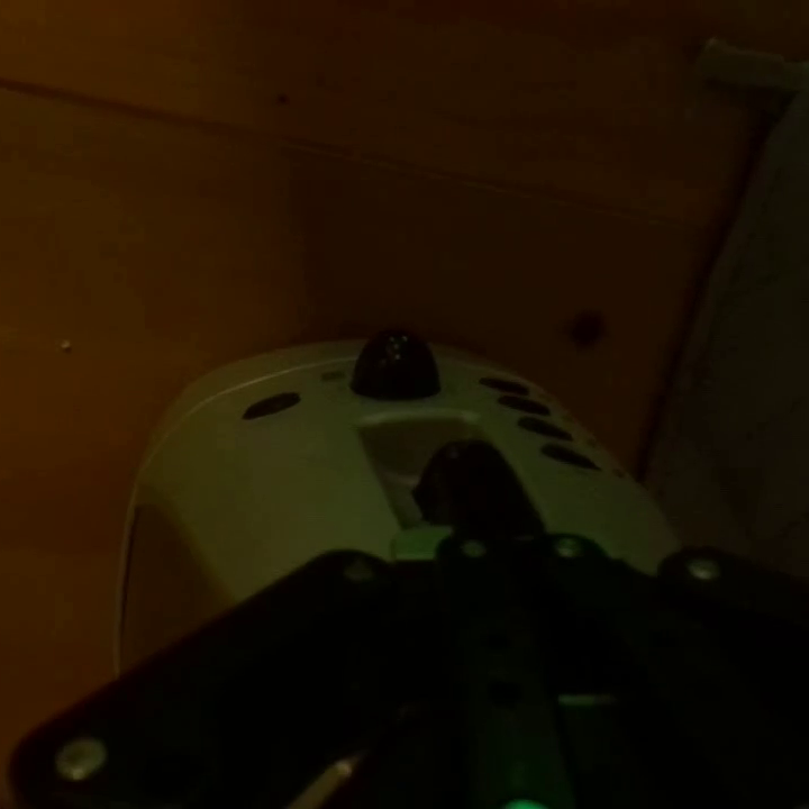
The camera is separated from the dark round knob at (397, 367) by twenty-four centimetres.
